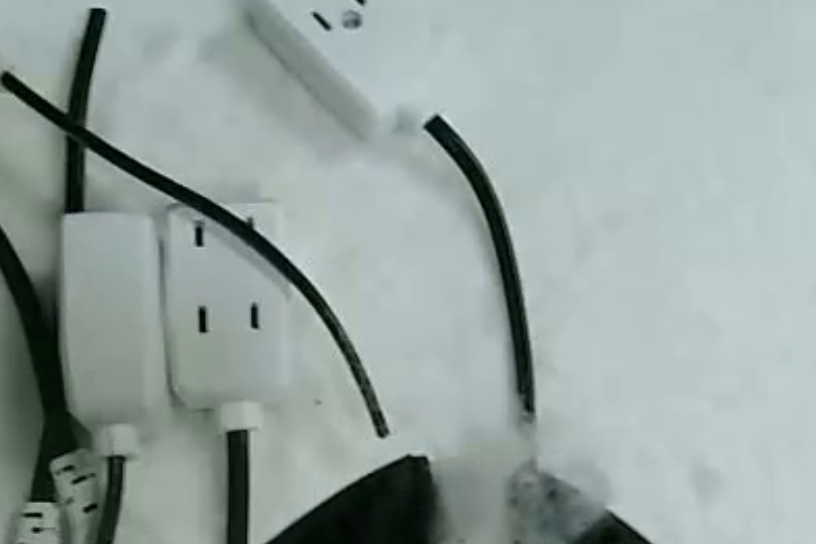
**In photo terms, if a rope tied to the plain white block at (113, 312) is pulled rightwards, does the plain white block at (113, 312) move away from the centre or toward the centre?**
Toward the centre

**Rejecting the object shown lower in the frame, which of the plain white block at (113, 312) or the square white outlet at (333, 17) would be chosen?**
The square white outlet

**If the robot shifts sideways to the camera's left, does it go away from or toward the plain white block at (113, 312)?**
Toward

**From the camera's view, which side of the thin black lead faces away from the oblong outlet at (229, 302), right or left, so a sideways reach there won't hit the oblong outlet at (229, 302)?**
Right

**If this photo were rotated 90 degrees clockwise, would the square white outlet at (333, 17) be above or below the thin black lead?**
Above

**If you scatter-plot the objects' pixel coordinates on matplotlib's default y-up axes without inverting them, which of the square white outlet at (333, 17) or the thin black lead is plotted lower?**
The square white outlet

